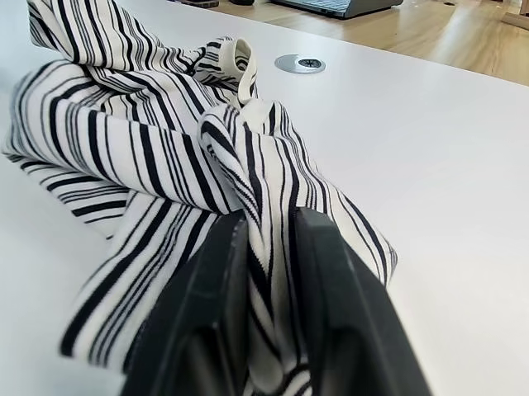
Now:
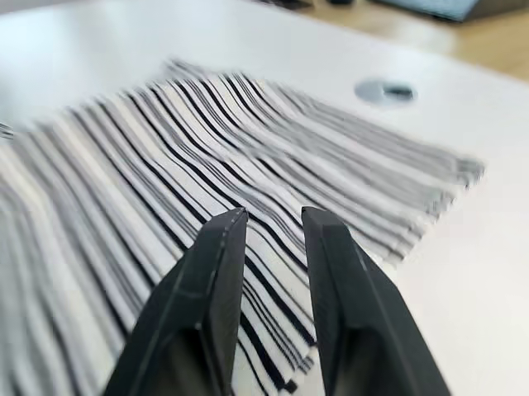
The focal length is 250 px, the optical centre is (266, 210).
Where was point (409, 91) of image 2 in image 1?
[319, 63]
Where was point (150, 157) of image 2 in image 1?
moved
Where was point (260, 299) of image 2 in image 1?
moved
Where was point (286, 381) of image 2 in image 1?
moved
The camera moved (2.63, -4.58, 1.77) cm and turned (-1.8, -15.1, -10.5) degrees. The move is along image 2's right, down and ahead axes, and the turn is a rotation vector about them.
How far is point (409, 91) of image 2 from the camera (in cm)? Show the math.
Same point in image 1: (319, 63)
Lens distortion: small
Corrected for the turn = (319, 63) rotated by (1.8, 15.1, 10.5) degrees = (427, 55)
Disparity in y = 55 - 91 = -36 px
Pixels from centre = 55 - 210 = -155 px
Depth = (focal length * move down - pixels from centre * move ahead) / disparity = (250 * (-4.58) - (-155) * 1.77) / (-36) = (-1145 - (-274.35)) / (-36) = -870.65 / (-36) = 24.2 cm
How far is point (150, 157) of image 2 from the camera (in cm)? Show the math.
Same point in image 1: it moved, so can't triangulate
Estimated depth ≈ 18.7 cm
